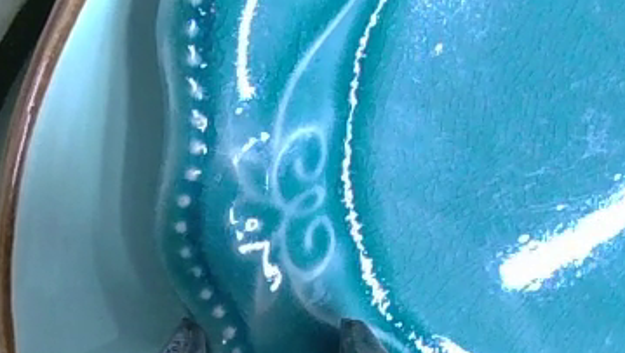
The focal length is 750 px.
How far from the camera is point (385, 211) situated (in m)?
0.144

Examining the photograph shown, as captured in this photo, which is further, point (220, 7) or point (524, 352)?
point (524, 352)

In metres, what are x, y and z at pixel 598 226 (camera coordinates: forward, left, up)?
(0.161, -0.060, -0.011)

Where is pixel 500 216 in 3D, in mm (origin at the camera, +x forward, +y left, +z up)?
(153, -38, -8)

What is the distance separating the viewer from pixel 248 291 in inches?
5.17

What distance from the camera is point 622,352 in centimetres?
17.3

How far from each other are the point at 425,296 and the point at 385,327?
1.0 centimetres

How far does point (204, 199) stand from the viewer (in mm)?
124

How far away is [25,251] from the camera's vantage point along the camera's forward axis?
0.109m

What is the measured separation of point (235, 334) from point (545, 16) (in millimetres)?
82

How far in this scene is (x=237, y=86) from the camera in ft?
0.399

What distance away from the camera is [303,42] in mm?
125

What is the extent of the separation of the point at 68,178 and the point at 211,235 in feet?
0.083

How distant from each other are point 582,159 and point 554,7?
0.104ft

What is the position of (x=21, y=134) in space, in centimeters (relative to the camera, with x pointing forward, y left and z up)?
(10.7, 4.2, 0.6)

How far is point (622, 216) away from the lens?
16.2 centimetres

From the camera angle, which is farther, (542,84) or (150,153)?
(542,84)

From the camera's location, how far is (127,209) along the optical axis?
12.1 cm

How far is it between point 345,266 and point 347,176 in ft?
0.057

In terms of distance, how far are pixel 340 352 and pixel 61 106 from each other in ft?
0.196
